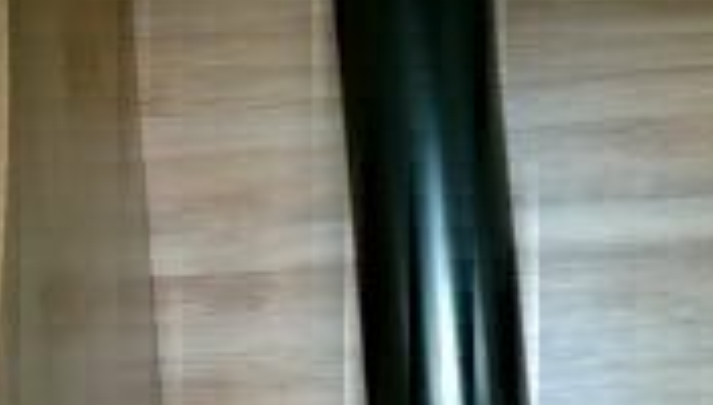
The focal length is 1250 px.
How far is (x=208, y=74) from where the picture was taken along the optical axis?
0.23 metres

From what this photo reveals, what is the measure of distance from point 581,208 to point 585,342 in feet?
0.08

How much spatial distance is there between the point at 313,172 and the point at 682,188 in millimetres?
66

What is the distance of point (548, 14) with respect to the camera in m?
0.22

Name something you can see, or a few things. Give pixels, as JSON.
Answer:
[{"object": "handle", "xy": [419, 253]}]

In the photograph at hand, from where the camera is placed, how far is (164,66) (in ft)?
0.74

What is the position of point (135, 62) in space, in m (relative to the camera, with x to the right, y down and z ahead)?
(-0.040, -0.025, 0.223)

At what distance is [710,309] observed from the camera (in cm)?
22.5

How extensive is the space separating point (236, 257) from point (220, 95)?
1.17 inches

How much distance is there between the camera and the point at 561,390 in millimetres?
227

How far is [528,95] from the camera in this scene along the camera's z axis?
0.22 m

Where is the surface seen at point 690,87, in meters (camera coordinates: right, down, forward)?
(0.059, -0.021, 0.223)

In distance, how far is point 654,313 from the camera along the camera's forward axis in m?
0.23

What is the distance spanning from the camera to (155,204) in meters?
0.23
